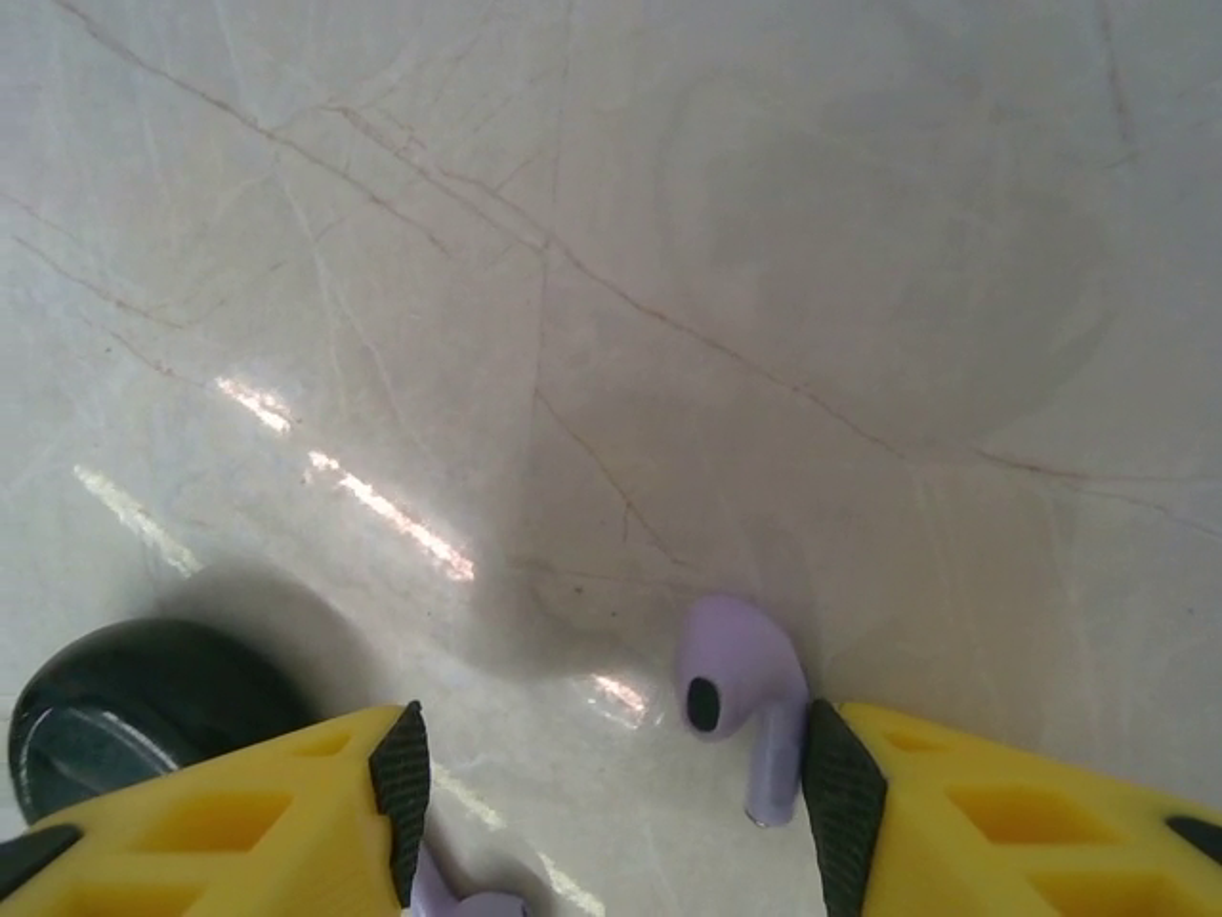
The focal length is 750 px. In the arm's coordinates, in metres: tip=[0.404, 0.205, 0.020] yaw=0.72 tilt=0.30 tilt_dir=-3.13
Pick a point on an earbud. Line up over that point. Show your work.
Earbud: pixel (739, 669)
Spot straight below the gripper: (626, 708)
Gap right in the picture ≈ 0.015 m
Gap up in the picture ≈ 0.013 m
Picture right, in the arm's axes = (cos(yaw), sin(yaw)) = (cos(0.72), sin(0.72)) = (0.752, 0.659)
Picture up, in the arm's axes = (-sin(yaw), cos(yaw)) = (-0.659, 0.752)
Move = gap right × picture right + gap up × picture up = 0.015 × (0.752, 0.659) + 0.013 × (-0.659, 0.752) = (0.003, 0.020) m
Target = tip + move = (0.404, 0.205) + (0.003, 0.020) = (0.407, 0.225) m
Distance to move = √(0.003² + 0.020²) = 0.02022 m
Lined up to begin with (within 0.02 m)? 0.02022 ≥ 0.02, so no
